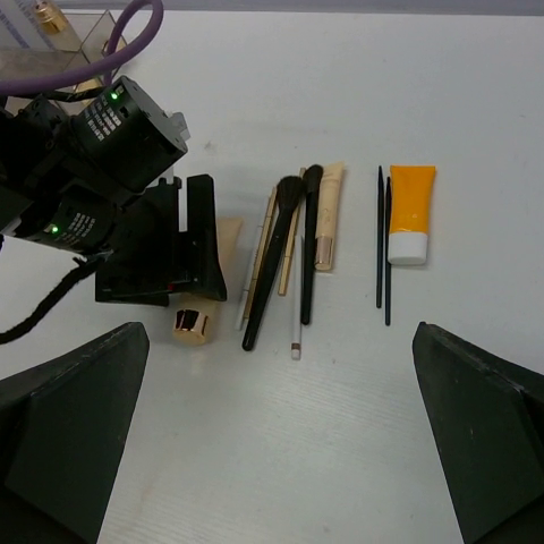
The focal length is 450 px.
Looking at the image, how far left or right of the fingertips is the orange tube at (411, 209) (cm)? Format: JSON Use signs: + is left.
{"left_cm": -12.7}
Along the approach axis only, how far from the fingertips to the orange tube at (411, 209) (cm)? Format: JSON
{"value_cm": 24.2}
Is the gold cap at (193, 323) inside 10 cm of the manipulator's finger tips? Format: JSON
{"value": false}
